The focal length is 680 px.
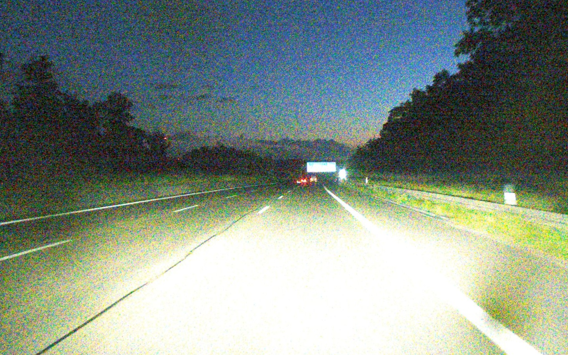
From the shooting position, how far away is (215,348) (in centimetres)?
613

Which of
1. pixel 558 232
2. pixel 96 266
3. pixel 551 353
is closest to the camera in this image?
pixel 551 353

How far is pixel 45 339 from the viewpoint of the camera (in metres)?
6.54

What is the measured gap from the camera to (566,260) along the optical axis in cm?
1229

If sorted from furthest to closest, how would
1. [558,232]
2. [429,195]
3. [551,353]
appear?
[429,195] > [558,232] > [551,353]

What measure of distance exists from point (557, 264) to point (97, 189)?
2603 cm

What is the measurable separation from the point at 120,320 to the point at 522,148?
2196 centimetres

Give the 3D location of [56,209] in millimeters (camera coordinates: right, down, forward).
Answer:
(-9122, 1237, 27672)

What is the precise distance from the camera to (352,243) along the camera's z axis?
51.2 feet

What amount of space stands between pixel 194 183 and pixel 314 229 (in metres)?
43.3

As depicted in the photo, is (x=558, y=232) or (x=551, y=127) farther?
(x=551, y=127)

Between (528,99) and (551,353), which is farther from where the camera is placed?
(528,99)

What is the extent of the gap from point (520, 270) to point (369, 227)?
8750 millimetres

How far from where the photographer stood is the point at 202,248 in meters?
14.3

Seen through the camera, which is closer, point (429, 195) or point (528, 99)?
point (528, 99)

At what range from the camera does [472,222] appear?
20106 mm

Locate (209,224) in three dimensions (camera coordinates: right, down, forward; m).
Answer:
(-2.33, 1.40, 21.45)

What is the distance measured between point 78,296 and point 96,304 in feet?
2.63

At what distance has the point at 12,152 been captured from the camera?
80.2 metres

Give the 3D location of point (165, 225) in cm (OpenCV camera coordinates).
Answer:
(-360, 139, 2095)

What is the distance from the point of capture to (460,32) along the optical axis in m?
66.8

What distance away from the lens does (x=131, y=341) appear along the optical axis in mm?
6416

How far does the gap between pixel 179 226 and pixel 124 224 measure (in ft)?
6.40
